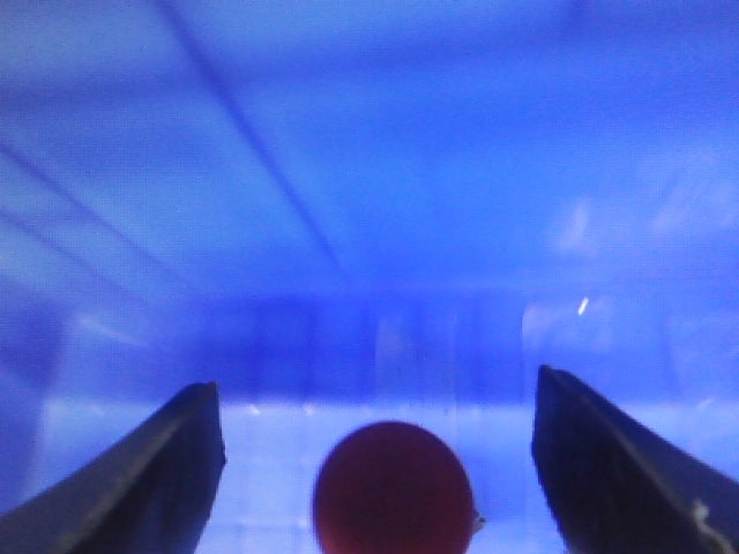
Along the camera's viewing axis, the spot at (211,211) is 17.3 centimeters out.
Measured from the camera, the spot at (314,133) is 13.5 centimeters away.
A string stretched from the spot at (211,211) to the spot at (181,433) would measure 9.2 centimeters.
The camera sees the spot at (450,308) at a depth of 22.3 centimeters.
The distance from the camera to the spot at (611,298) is 21.3 centimeters.
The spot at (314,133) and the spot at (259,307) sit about 11.8 centimeters from each other.
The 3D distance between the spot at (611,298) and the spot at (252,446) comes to 14.6 centimeters.
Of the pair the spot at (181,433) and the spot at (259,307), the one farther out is the spot at (259,307).
